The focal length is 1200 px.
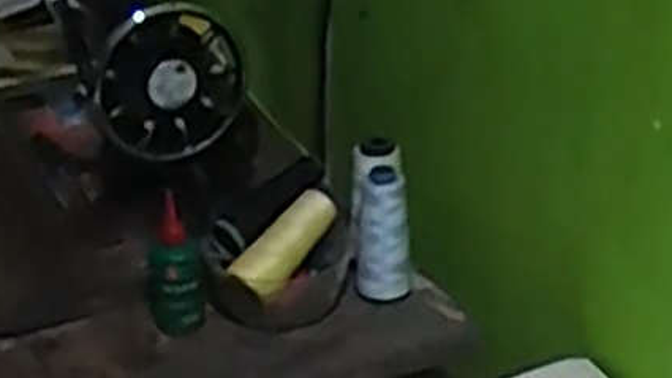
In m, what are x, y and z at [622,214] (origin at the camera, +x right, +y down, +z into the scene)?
(0.194, 0.018, 0.838)

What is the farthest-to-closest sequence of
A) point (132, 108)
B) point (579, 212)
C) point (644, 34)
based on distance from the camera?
point (132, 108) > point (579, 212) > point (644, 34)

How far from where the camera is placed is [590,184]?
2.828 feet

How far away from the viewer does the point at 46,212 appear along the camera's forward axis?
1130mm

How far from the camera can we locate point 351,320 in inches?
37.53

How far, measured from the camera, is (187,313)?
948 mm

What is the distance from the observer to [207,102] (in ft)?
3.271

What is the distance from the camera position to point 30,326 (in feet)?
3.172

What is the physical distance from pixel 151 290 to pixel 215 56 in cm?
19.8

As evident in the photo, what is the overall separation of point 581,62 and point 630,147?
0.069 meters

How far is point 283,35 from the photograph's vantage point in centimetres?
121.5

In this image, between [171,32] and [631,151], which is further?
[171,32]

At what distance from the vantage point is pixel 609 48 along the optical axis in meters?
0.815

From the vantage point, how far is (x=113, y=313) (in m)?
0.977

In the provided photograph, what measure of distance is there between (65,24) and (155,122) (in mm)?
193

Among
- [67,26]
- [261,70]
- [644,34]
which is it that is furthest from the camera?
[261,70]

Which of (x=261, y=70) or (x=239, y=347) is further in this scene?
(x=261, y=70)

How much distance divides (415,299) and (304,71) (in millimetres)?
302

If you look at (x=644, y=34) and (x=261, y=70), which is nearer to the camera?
(x=644, y=34)

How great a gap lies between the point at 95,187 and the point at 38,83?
30.8cm

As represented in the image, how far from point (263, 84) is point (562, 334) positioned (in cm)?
46.3

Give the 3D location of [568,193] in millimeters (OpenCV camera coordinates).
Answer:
(169, 4, 893)

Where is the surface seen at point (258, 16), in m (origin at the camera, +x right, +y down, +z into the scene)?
(-0.079, -0.174, 1.220)
